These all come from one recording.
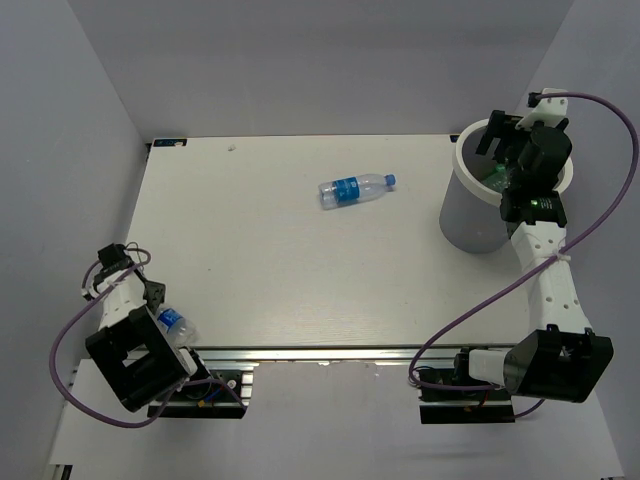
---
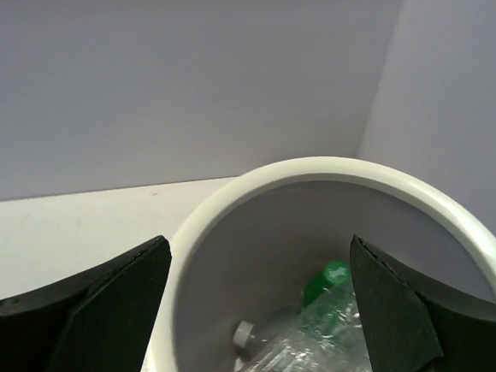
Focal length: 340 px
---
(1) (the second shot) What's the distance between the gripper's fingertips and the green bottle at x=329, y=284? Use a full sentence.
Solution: From the end effector fingertips to the green bottle at x=329, y=284 it is 210 millimeters.
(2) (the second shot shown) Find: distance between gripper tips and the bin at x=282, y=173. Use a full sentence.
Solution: The bin at x=282, y=173 lies roughly 142 millimeters from the fingertips.
